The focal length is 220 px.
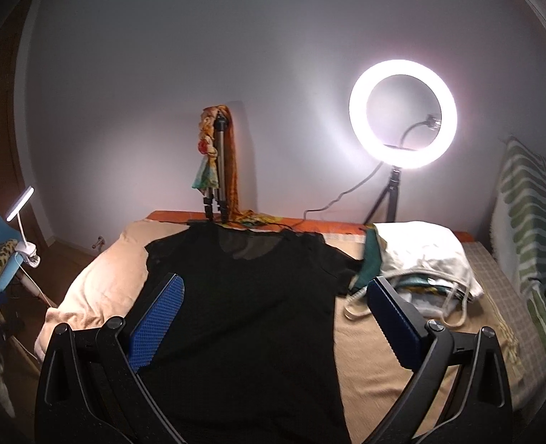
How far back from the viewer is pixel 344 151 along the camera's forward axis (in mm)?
551

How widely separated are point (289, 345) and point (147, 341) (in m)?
0.272

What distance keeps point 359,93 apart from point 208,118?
35.6 cm

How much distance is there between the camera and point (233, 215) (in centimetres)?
63.1

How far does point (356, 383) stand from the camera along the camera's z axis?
0.243m

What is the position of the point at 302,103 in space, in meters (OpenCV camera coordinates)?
(0.077, -0.300, 0.505)

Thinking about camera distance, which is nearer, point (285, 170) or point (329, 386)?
point (329, 386)

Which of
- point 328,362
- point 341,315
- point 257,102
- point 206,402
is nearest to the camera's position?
point 206,402

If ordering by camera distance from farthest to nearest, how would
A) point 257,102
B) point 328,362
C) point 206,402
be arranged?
point 257,102 > point 328,362 > point 206,402

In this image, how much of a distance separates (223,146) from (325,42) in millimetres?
384

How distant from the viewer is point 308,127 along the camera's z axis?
1.753 ft

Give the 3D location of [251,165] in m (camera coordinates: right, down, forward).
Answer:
(-0.061, -0.160, 0.608)

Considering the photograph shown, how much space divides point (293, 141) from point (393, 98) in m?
0.292

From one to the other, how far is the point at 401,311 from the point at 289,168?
562 mm

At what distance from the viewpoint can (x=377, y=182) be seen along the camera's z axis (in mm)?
570

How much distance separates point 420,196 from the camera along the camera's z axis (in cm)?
56.3

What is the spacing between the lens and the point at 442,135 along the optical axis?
366 millimetres

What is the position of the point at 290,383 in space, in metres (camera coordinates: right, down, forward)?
(0.023, 0.212, 0.234)

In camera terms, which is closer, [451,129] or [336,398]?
[336,398]

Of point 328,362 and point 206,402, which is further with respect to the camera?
point 328,362

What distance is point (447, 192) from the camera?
54.0cm

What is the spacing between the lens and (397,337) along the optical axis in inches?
2.74

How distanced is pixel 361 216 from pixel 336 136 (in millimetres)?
248
